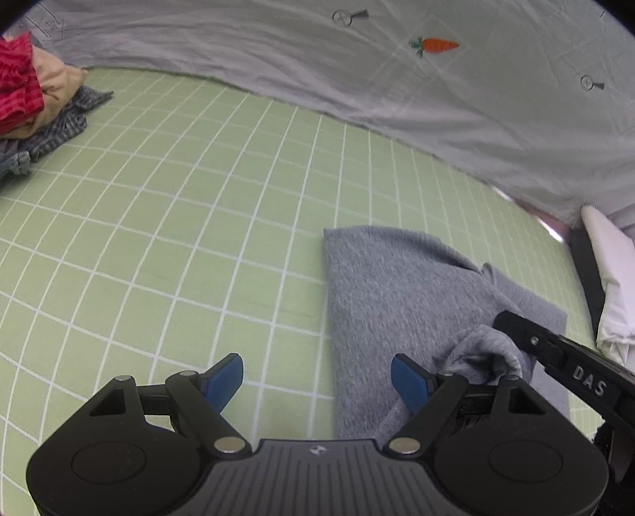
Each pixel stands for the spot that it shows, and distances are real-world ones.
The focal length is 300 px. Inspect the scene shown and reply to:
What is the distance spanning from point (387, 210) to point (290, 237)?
0.430ft

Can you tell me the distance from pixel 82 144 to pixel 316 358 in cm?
36.1

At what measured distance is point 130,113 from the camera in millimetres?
285

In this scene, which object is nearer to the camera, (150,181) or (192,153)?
(150,181)

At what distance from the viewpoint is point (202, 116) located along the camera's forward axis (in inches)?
12.48

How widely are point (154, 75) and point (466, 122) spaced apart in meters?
0.543

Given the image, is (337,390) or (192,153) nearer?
(337,390)

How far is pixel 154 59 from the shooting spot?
337 mm

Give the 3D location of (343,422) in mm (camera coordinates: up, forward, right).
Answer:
(-101, 197, 20)

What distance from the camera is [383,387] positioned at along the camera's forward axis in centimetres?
20.7

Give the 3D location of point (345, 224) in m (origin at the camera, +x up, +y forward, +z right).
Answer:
(0.061, 0.295, 0.030)

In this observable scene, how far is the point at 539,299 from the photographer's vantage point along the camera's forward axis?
317mm

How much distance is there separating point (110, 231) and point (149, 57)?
386 millimetres

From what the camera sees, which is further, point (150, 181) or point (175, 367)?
point (150, 181)

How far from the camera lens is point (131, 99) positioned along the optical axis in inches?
11.81

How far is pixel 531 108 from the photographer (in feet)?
1.112

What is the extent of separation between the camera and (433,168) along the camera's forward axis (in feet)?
1.400
